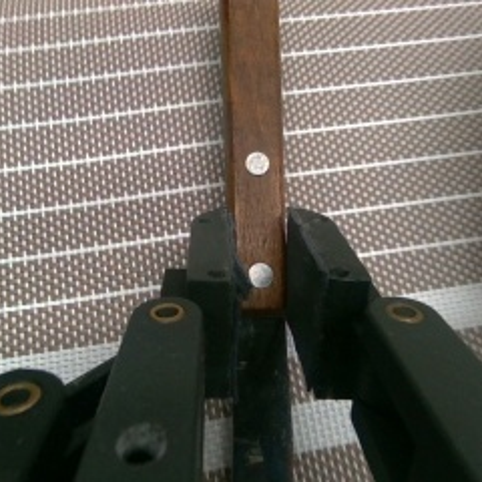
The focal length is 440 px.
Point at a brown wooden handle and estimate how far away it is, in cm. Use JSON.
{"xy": [264, 137], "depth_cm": 10.0}
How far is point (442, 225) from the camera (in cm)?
12.2
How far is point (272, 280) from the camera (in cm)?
9.7
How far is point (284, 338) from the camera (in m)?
0.10
